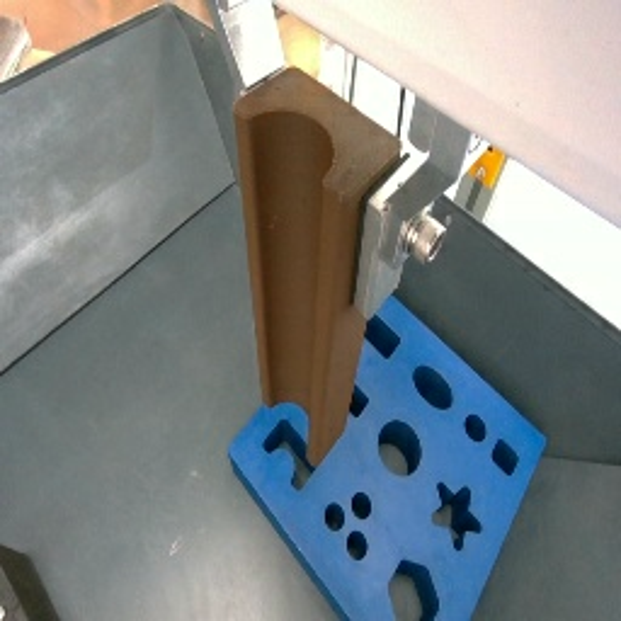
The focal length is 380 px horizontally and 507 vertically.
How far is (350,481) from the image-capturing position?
35.6cm

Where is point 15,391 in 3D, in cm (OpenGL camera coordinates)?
(-33.5, -7.1, -43.7)

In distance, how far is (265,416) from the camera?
1.246 ft

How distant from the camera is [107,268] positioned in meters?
0.501

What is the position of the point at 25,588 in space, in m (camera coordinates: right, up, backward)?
(-0.238, -0.179, -0.322)

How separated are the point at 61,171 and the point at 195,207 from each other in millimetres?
171

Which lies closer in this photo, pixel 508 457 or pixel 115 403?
pixel 508 457

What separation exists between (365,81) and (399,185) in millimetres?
629

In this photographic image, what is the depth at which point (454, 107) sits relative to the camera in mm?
74

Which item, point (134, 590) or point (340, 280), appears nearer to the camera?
point (340, 280)

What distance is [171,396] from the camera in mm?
442

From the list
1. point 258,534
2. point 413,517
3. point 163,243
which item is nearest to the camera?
point 413,517

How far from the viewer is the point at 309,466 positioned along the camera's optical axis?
401 millimetres

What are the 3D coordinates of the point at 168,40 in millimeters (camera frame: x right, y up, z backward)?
(-195, 294, -543)

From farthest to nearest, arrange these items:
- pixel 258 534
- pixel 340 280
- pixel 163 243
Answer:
pixel 163 243
pixel 258 534
pixel 340 280

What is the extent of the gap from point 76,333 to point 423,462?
0.426m

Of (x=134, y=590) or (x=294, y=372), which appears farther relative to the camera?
(x=134, y=590)

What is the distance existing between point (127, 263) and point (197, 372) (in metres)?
0.164

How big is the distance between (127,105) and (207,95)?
0.118 meters

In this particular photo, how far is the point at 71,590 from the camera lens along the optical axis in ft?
1.157

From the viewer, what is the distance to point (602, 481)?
35.6 centimetres

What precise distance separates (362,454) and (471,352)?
165 millimetres

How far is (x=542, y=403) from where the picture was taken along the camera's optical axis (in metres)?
0.393
